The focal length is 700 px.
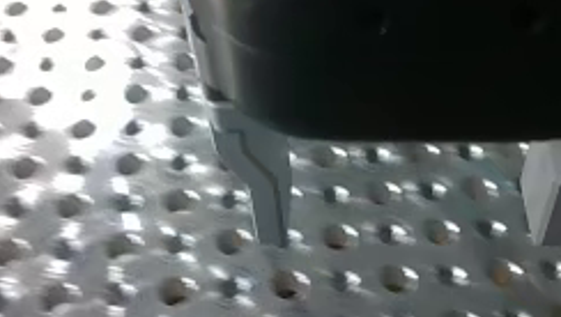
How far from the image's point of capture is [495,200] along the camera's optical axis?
0.195m

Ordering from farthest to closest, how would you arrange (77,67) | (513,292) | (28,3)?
(28,3) > (77,67) > (513,292)

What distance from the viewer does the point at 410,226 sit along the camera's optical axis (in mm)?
190

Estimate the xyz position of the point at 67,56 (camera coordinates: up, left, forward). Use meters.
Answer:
(0.033, 0.068, 0.238)

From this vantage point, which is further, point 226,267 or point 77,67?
point 77,67

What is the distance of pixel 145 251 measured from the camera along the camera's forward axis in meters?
0.189

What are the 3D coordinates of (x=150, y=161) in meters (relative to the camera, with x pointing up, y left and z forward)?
(-0.001, 0.037, 0.209)

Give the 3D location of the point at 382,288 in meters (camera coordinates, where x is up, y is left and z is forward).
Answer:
(-0.034, -0.026, 0.179)

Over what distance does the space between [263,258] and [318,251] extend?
0.015 meters

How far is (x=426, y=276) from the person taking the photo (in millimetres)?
180

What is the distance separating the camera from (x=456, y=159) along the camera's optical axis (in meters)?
0.205

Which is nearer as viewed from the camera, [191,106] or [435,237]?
[435,237]

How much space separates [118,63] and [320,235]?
93mm

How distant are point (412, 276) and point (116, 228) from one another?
0.265ft

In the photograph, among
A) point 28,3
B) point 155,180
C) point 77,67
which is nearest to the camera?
point 155,180

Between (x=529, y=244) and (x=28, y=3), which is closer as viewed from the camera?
(x=529, y=244)

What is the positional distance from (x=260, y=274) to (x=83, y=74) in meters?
0.094

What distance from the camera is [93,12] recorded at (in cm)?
25.2

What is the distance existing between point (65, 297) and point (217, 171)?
5.3 centimetres

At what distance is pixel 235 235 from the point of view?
191 mm

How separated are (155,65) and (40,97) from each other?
36 mm

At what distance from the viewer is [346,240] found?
18.9cm

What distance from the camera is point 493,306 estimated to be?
0.570 ft
